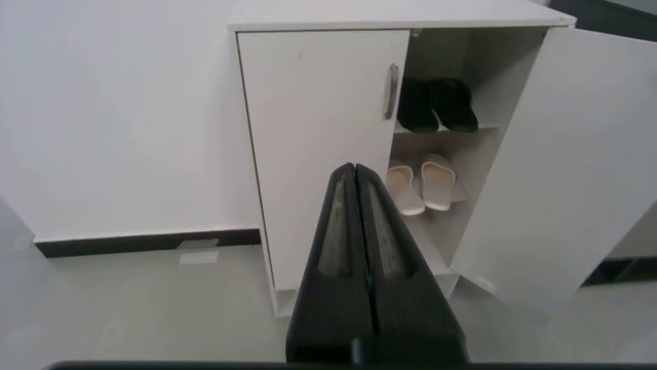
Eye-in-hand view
- Find the depth of pixel 127,139. [inches] Digits only.
= 31.6
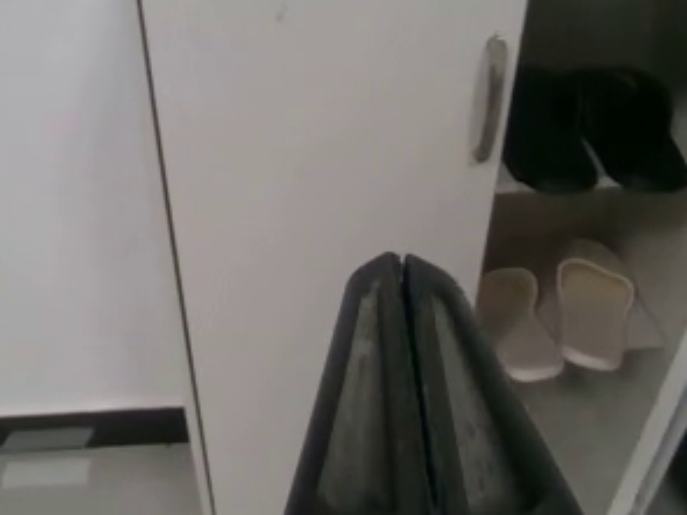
- Find the depth of pixel 327,106. [inches] Digits only.
= 20.9
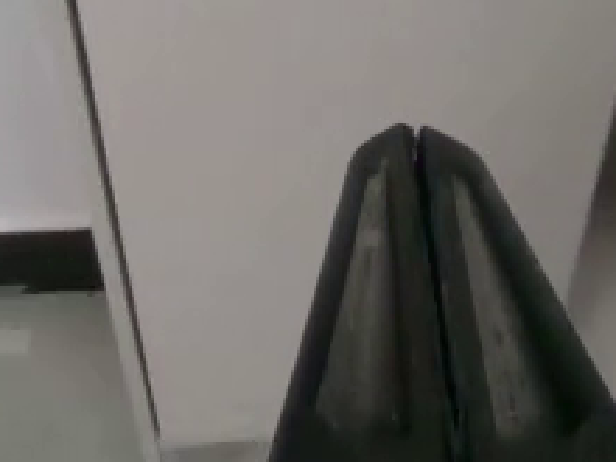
- Find the depth of pixel 317,183. [inches] Digits only.
= 18.1
